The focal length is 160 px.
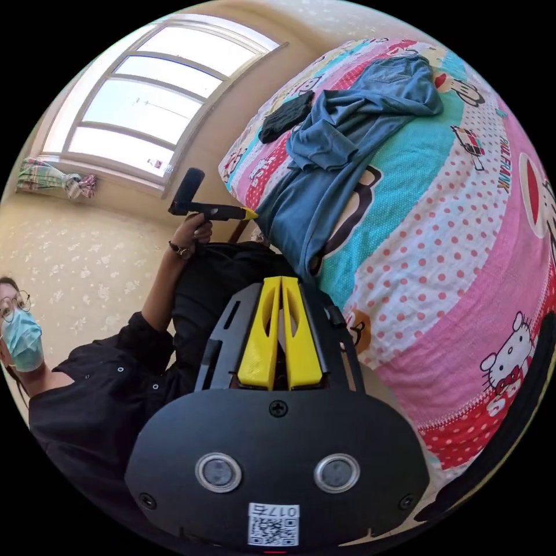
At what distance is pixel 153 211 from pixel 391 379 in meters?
1.704

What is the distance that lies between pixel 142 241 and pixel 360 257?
1.316m

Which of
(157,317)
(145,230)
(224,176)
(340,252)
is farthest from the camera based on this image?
(145,230)

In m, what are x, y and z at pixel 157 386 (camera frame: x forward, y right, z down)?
(0.237, -0.251, 0.212)

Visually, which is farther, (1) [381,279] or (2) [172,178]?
(2) [172,178]

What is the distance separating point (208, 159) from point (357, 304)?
4.806 ft

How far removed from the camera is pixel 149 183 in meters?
0.929

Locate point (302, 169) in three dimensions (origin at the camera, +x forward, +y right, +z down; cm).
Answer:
(24.5, 4.3, -20.2)

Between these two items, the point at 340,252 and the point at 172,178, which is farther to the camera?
the point at 172,178

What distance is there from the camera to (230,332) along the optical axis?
0.077 metres

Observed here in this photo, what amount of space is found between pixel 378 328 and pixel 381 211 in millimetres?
140

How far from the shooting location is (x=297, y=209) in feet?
0.842

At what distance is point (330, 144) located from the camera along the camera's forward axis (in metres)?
0.192

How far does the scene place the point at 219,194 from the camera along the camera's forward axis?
1.209 m

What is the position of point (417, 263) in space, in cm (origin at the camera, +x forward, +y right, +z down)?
(13.1, 14.6, -2.1)

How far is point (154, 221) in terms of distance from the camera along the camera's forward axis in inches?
44.41

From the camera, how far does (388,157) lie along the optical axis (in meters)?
0.162

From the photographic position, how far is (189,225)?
0.309 metres

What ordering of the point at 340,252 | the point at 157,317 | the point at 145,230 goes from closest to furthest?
the point at 340,252, the point at 157,317, the point at 145,230

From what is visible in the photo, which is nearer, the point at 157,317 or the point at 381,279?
the point at 381,279

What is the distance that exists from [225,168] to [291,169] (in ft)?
1.884

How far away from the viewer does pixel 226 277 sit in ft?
1.262

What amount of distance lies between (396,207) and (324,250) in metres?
0.113
